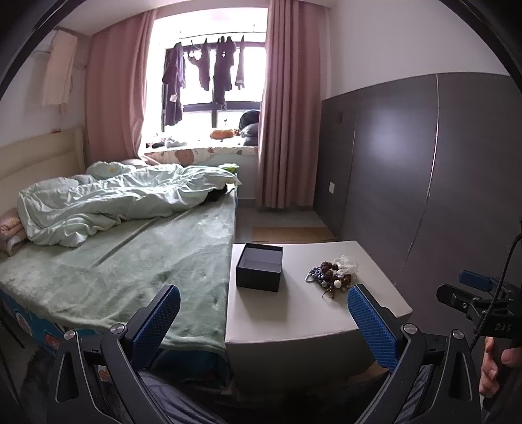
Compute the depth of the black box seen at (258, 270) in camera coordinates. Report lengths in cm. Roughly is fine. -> 43 cm.
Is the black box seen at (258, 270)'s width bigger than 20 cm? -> no
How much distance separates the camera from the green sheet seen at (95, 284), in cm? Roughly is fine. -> 39 cm from the camera.
